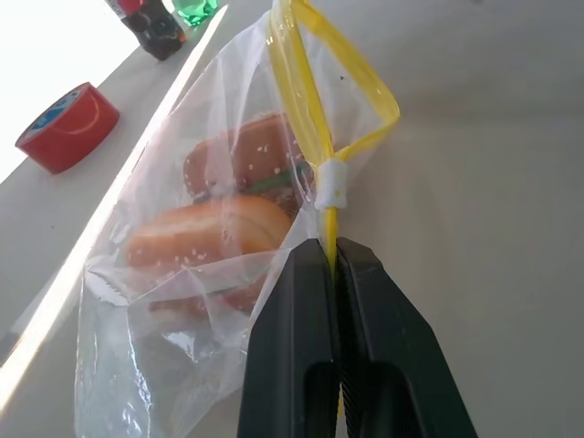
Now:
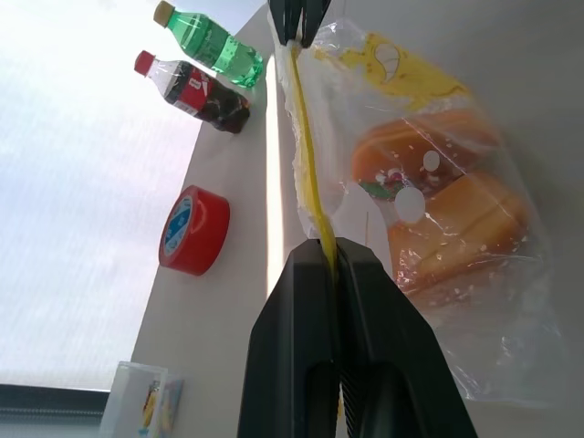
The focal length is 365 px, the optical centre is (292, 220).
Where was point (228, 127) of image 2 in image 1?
[154, 50]
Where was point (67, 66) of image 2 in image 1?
out of view
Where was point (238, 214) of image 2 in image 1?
[122, 129]
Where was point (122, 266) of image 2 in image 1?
out of view
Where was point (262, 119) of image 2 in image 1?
[185, 56]
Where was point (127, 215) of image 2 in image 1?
[11, 105]
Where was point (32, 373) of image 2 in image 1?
out of view
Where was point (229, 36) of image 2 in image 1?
out of view
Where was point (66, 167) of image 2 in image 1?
out of view
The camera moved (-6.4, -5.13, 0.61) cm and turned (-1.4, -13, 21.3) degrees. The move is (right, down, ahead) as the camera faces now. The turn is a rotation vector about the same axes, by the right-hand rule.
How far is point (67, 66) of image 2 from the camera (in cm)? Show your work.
In image 1: out of view, so can't triangulate
Estimated depth ≈ 76.2 cm
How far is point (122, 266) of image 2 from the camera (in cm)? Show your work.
In image 1: out of view, so can't triangulate
Estimated depth ≈ 82.2 cm
